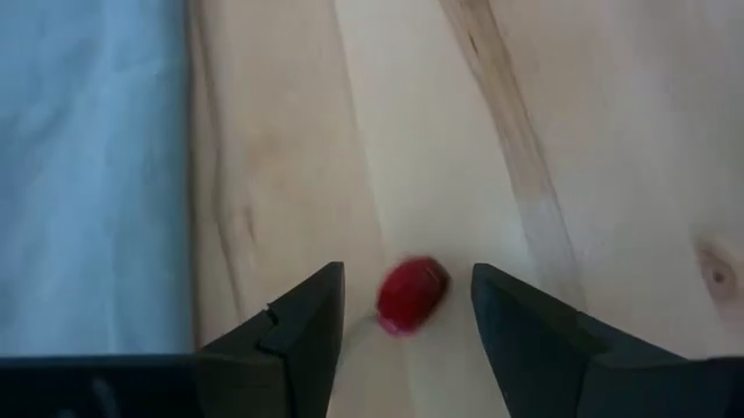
(1) Edge to edge, how wide is the berry?
Solution: 1.7 cm
(2) What length does the berry have?
Solution: 2.5 cm
(3) camera to the berry distance pls
Solution: 10.4 cm
(4) What's the depth to the bench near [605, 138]?
Solution: 11.9 cm
